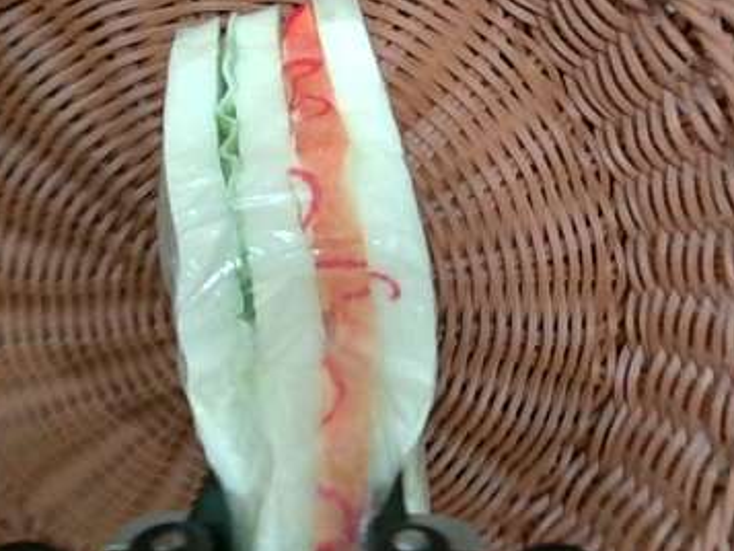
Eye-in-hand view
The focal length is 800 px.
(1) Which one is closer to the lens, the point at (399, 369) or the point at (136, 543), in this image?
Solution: the point at (136, 543)
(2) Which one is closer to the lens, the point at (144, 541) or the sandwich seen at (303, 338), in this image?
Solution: the point at (144, 541)
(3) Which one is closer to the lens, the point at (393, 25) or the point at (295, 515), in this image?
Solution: the point at (295, 515)
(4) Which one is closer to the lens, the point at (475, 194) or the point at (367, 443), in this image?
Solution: the point at (367, 443)
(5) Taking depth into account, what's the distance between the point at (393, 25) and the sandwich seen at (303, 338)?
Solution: 114 millimeters
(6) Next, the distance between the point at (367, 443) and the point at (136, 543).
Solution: 42 millimeters
